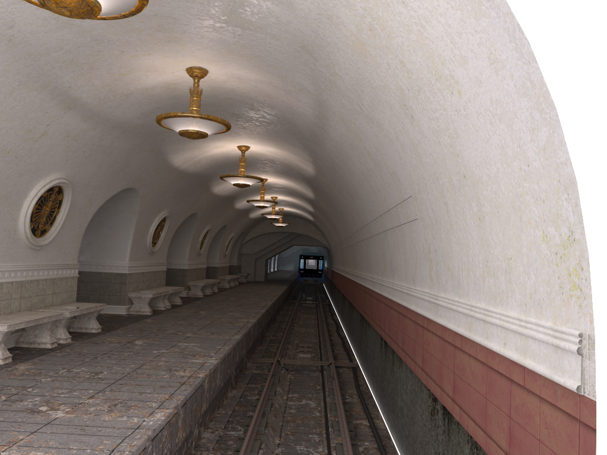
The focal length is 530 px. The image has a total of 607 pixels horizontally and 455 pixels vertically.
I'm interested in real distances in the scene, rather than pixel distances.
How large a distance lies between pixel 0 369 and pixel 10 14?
4.08m

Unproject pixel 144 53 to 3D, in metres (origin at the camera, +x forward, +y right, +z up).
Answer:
(6.51, -1.96, 2.16)

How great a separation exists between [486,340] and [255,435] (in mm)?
4614

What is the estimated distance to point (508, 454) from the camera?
9.93 feet

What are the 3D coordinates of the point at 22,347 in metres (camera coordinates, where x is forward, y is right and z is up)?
(7.80, -4.17, -1.78)

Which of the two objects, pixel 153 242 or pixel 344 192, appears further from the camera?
pixel 153 242

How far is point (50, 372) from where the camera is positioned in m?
6.29

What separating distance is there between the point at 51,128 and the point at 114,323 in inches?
196

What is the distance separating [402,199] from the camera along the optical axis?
589 centimetres

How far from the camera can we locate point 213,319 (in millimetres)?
12233

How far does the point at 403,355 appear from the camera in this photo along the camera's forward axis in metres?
6.49

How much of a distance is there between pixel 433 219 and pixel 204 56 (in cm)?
374

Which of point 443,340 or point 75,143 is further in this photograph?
point 75,143

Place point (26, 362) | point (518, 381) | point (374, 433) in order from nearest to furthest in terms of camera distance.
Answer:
point (518, 381)
point (26, 362)
point (374, 433)

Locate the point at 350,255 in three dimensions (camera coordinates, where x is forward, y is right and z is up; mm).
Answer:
(15792, 1398, -828)

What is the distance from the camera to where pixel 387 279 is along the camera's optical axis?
8.06 m

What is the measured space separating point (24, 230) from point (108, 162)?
6.87ft

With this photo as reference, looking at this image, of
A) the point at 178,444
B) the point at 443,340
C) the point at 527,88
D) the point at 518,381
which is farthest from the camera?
the point at 178,444

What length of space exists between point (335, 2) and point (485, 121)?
5.46 feet

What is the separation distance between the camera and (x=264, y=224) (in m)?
31.2

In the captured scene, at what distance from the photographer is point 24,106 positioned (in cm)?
641

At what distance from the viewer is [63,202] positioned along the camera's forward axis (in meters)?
8.72

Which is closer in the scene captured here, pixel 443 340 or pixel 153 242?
pixel 443 340
